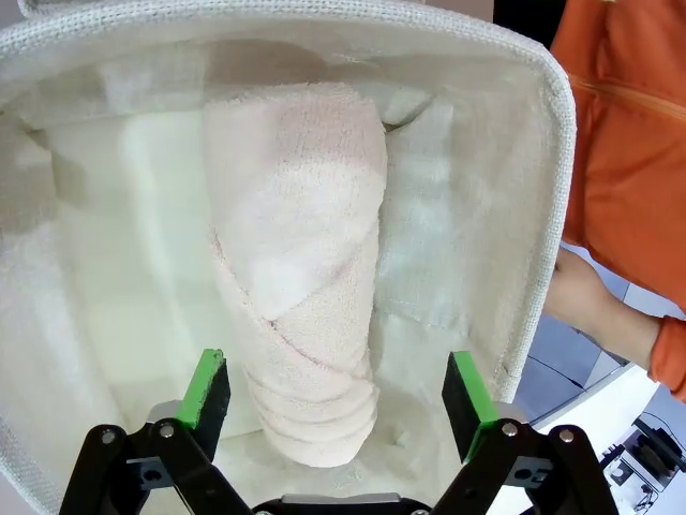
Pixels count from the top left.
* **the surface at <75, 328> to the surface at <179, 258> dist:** 0.073 m
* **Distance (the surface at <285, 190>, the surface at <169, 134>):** 0.083 m
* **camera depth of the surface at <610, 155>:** 0.309 m
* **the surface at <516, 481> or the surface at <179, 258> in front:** the surface at <516, 481>
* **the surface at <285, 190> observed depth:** 0.134 m
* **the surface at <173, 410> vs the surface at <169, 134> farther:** the surface at <169, 134>
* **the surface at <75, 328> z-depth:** 0.176 m
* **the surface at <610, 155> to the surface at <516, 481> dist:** 0.350 m
